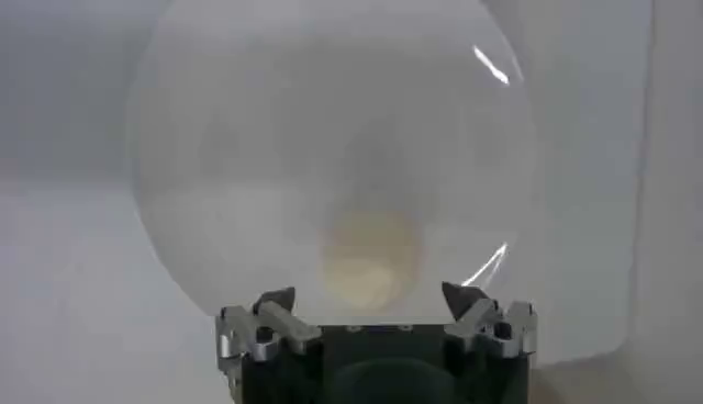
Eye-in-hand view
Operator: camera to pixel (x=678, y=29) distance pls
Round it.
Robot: 32 cm.
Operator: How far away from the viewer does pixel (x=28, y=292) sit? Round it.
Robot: 24 cm.
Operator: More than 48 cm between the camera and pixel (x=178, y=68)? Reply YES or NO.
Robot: NO.
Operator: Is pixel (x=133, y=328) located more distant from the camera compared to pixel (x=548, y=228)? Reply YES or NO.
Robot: NO.
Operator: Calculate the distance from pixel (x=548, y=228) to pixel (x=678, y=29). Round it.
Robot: 21 cm.
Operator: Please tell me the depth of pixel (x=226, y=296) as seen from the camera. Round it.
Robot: 27 cm.
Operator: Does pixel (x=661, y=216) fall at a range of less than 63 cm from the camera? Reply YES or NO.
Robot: YES.
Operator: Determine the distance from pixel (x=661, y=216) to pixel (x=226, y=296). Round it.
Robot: 41 cm.
